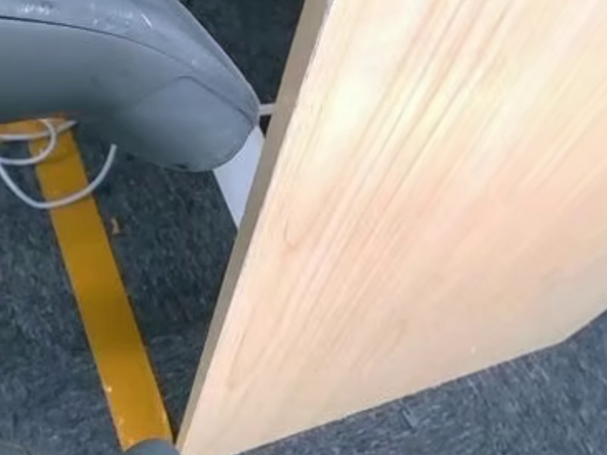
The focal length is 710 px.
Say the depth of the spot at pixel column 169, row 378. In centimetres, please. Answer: ~82.8 centimetres
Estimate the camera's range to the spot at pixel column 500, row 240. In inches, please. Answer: ~20.8 inches
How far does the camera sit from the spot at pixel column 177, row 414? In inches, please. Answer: ~31.8 inches
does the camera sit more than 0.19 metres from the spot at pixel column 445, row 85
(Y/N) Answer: Y
